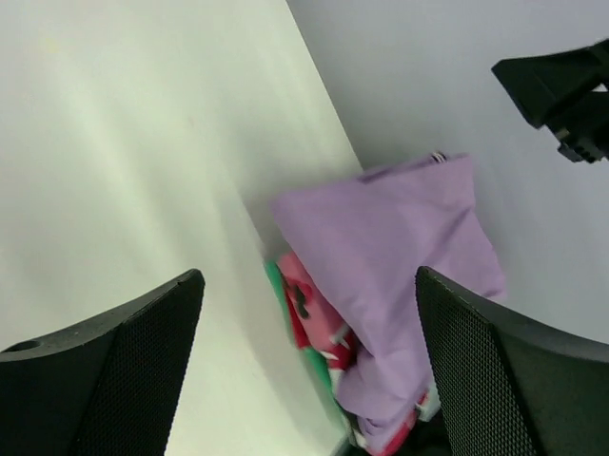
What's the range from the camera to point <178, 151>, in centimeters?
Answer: around 39.2 cm
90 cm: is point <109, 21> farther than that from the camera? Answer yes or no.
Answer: no
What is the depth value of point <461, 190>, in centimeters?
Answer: around 51.8 cm
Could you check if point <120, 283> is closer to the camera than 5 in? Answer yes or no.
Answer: no
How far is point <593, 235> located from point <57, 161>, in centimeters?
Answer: around 67.7 cm
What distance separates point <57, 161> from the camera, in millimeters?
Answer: around 310 mm
